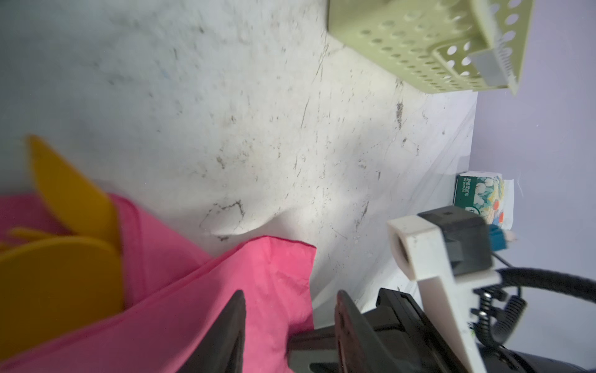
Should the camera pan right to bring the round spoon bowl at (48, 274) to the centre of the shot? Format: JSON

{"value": "no"}

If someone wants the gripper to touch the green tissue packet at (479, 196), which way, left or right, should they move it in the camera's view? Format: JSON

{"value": "right"}

